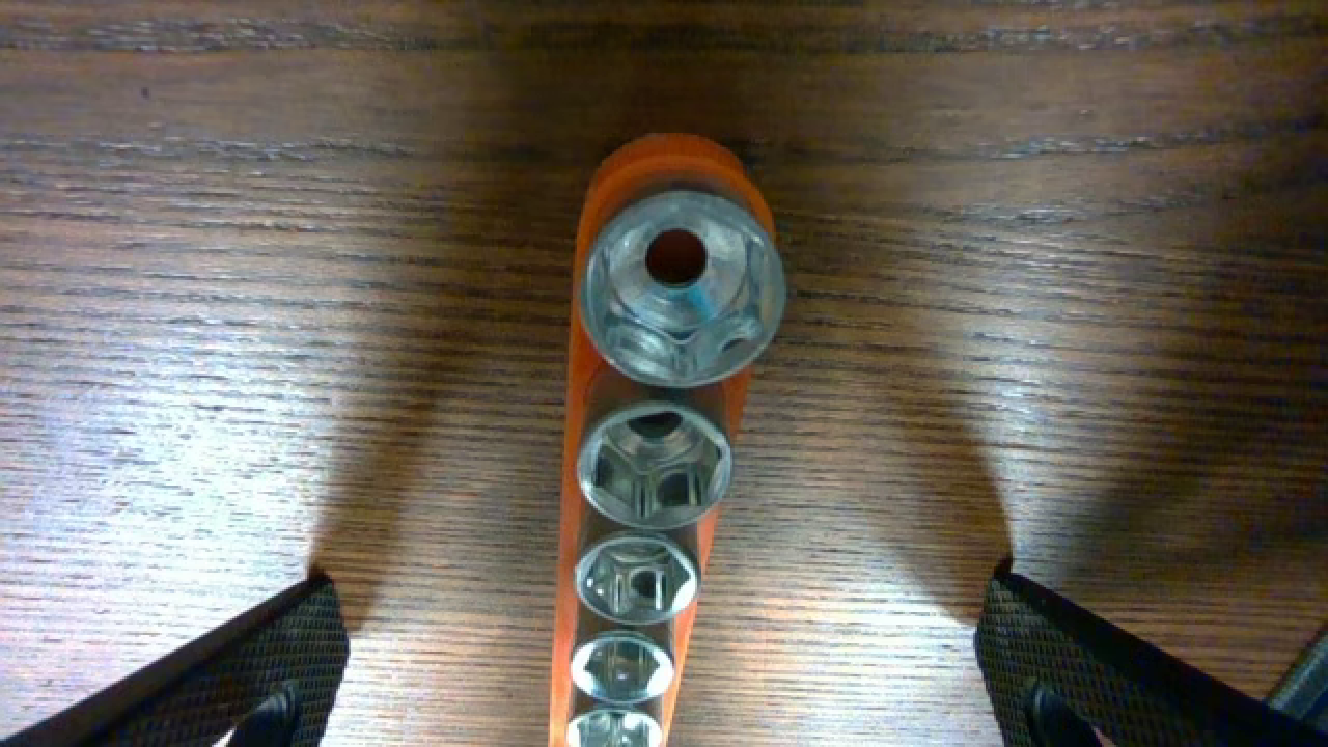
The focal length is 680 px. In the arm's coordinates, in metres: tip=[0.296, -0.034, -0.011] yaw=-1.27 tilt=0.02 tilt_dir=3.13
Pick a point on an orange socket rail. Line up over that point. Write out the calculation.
Orange socket rail: at (660, 162)
Where the gripper would land: (660, 613)
Gap right in the picture ≈ 0.000 m
Gap up in the picture ≈ 0.063 m
Picture right, in the arm's axes = (cos(yaw), sin(yaw)) = (cos(-1.27), sin(-1.27)) = (0.296, -0.955)
Picture up, in the arm's axes = (-sin(yaw), cos(yaw)) = (0.955, 0.296)
Move = gap right * picture right + gap up * picture up = 0.000 * (0.296, -0.955) + 0.063 * (0.955, 0.296) = (0.060, 0.019) m
Target = tip + move = (0.296, -0.034) + (0.060, 0.019) = (0.356, -0.015) m
Distance to move = sqrt(0.060^2 + 0.019^2) = 0.063 m
Lined up before the move (within 0.02 m)? 0.063 >= 0.02, so no
